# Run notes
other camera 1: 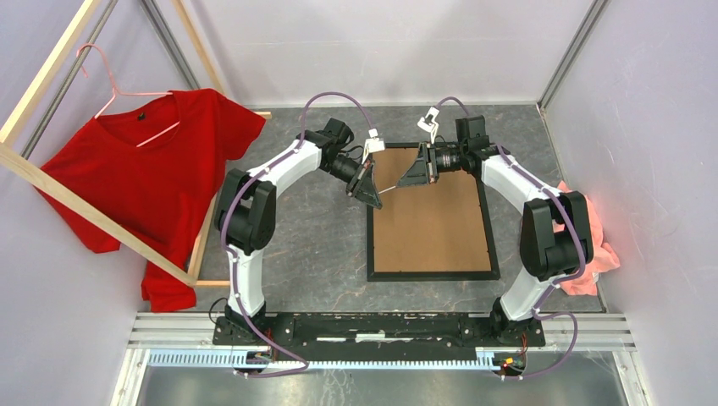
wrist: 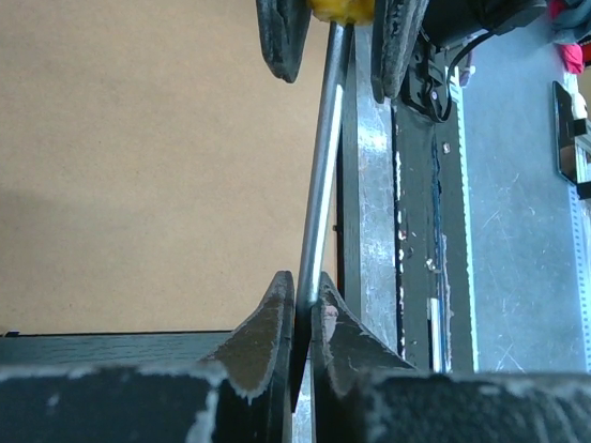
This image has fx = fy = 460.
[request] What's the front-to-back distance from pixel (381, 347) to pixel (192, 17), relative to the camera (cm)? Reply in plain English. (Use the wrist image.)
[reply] With pixel (381, 347) set to zero depth, pixel (192, 17) sits at 18.3 centimetres.
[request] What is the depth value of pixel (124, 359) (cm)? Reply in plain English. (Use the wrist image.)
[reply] From where the picture was taken, pixel (124, 359) is about 21.2 centimetres away.
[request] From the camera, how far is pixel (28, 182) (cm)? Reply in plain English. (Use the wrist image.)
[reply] The depth of pixel (28, 182) is 20.0 centimetres.
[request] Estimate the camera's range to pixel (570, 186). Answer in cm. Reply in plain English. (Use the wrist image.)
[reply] Seen from the camera, pixel (570, 186) lies at a depth of 74.2 centimetres.
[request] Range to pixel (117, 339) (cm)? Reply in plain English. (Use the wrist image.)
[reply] The scene depth at pixel (117, 339) is 21.0 centimetres.
